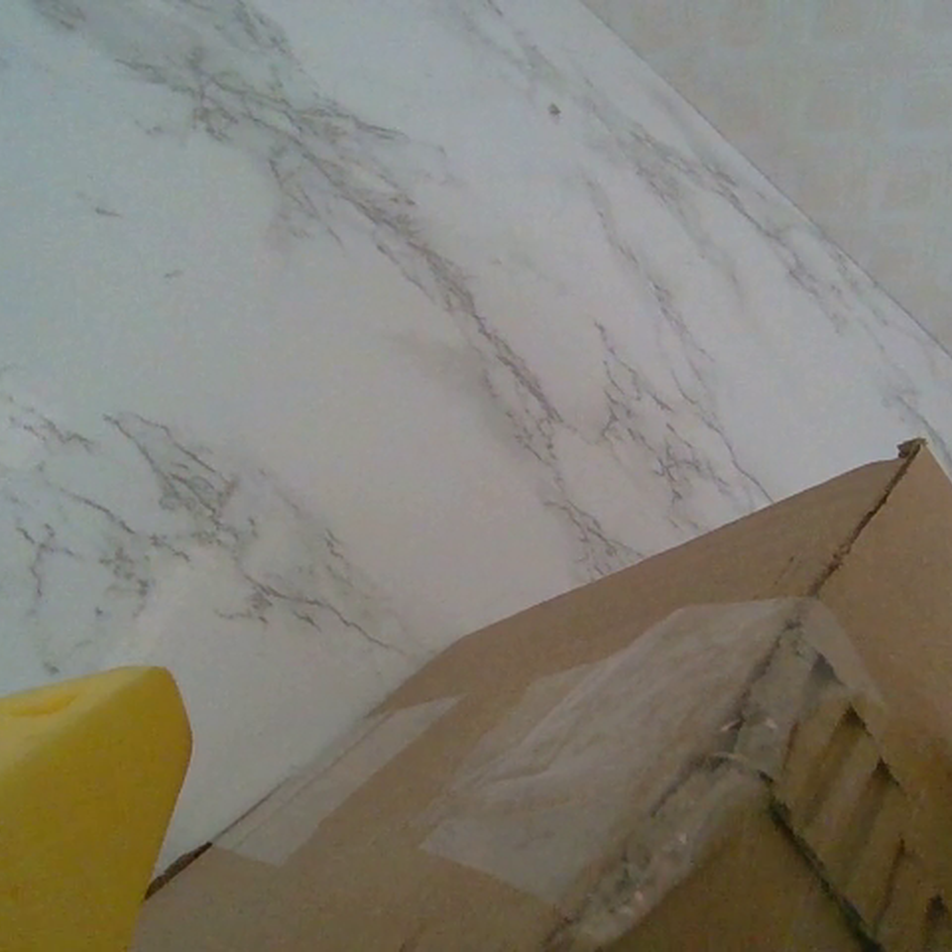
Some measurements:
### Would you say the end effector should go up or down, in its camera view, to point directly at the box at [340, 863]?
down

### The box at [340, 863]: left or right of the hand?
left

